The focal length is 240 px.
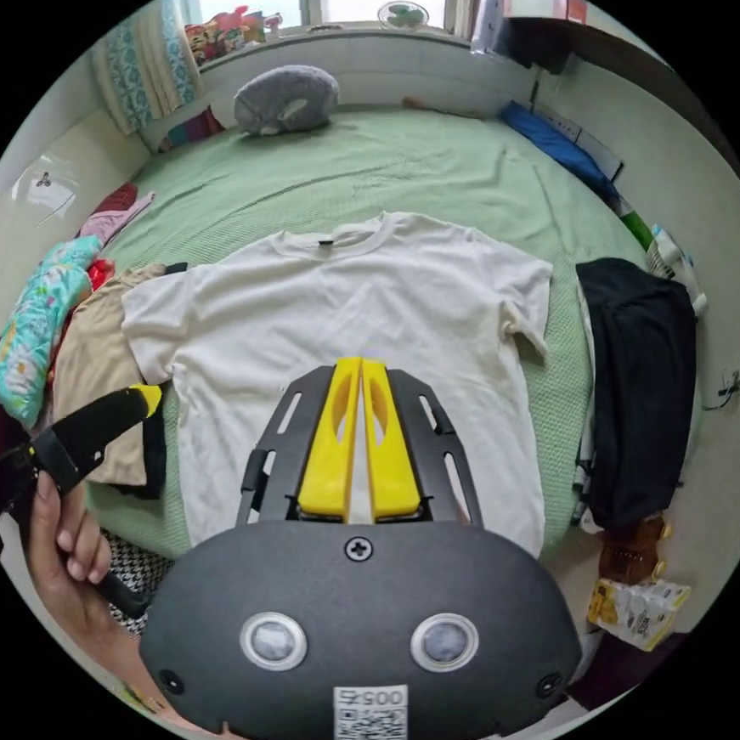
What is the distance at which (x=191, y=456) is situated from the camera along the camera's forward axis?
0.807 ft

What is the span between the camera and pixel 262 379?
0.898 feet

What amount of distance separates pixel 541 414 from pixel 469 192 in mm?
439

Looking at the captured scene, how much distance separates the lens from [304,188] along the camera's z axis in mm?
400

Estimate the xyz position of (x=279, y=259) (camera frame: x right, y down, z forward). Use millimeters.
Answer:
(-132, -162, 311)

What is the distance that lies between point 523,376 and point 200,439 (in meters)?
0.41

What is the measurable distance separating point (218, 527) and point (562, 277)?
0.63 m

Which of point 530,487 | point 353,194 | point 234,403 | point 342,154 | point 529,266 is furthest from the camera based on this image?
point 342,154

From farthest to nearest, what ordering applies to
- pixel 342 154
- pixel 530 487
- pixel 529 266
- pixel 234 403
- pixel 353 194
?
pixel 342 154
pixel 353 194
pixel 529 266
pixel 234 403
pixel 530 487

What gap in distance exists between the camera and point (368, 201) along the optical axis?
0.36 meters

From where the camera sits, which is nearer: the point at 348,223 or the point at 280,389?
the point at 280,389

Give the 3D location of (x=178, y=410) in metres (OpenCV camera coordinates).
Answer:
(-0.268, 0.058, 0.265)

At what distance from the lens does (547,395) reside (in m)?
0.25

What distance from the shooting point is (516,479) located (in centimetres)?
22.0

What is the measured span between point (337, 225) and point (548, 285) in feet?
1.15

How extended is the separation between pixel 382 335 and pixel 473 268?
16.3cm

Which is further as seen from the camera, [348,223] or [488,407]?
[348,223]

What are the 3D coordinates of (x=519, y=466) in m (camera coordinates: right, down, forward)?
(0.169, 0.110, 0.224)

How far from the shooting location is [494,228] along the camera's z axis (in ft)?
1.11

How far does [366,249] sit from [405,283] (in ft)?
0.28

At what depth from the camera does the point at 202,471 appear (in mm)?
241

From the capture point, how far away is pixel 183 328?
273 millimetres

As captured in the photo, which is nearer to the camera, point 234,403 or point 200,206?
point 234,403
